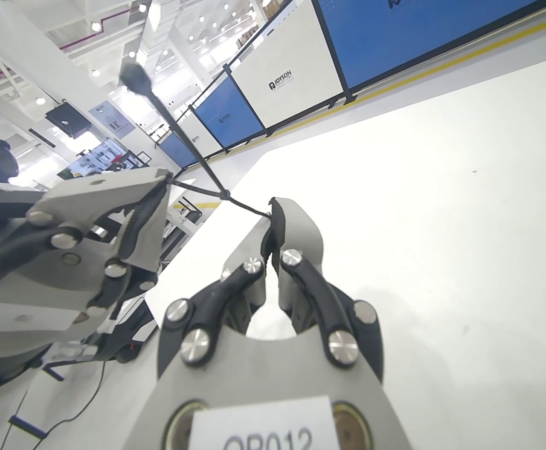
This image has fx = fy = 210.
Is pixel (431, 32) out past 3 metres from the camera?
=> No
What distance is pixel (158, 299) from the camera at?
=> The depth is 0.42 metres.
the depth at pixel (217, 32)?
=> Its depth is about 4.83 metres.
What is the distance between the camera and pixel (135, 390)?
=> Approximately 1.17 metres.
Does pixel (70, 410) lie farther from the camera than pixel (164, 288)?
=> Yes
What's the camera depth reading for pixel (462, 38)?
=> It's 1.50 metres away.
